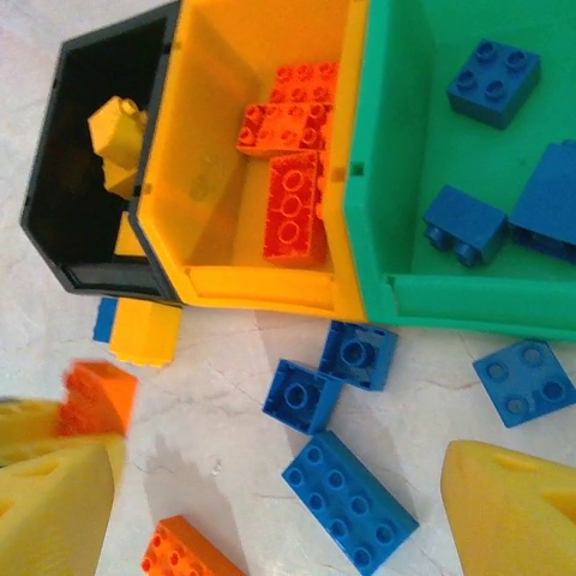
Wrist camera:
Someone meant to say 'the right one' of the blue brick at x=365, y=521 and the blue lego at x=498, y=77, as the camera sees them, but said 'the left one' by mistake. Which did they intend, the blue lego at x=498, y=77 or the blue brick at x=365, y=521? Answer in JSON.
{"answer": "the blue lego"}
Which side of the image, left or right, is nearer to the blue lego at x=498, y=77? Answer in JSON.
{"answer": "right"}
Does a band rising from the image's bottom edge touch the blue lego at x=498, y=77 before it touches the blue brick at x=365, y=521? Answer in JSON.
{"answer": "no"}
